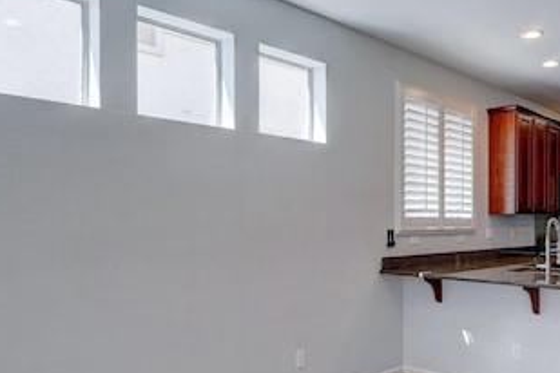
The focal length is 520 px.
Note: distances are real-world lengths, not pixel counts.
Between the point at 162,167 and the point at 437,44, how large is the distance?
2428 millimetres

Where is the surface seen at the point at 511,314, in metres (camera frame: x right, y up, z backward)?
(1.71, -0.94, -3.55)

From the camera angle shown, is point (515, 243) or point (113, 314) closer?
point (113, 314)

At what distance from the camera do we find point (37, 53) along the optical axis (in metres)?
2.80

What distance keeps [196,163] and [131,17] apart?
82 cm

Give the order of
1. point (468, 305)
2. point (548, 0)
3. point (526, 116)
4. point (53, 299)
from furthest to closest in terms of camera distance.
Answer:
point (526, 116), point (468, 305), point (548, 0), point (53, 299)

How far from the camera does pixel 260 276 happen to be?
11.1ft

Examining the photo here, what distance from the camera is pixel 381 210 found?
409cm

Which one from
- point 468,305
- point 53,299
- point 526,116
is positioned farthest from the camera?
point 526,116

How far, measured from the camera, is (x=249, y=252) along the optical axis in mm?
3352

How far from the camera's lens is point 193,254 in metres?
3.12

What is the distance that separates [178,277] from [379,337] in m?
1.85

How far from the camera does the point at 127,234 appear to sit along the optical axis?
2915 mm

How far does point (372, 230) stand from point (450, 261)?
103 cm

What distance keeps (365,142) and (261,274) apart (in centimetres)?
135

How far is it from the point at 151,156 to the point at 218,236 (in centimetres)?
59

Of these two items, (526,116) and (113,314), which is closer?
(113,314)

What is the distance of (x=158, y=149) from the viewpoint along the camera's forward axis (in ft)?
9.99

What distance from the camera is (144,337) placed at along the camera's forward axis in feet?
9.62

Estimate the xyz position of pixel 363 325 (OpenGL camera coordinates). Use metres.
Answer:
(0.66, -1.09, -3.98)

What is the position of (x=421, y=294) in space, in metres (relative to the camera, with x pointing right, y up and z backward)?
(1.18, -0.90, -4.18)

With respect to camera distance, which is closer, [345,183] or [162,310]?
[162,310]

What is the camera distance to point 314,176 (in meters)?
3.71
